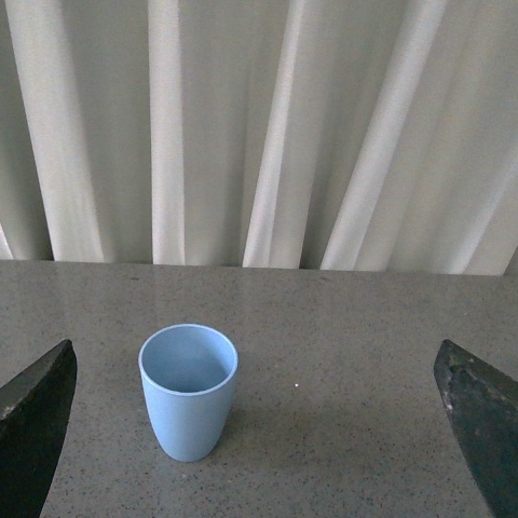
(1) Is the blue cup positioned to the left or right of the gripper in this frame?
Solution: I'm going with left.
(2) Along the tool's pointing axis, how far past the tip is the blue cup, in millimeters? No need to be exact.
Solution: 219 millimetres in the pointing direction.
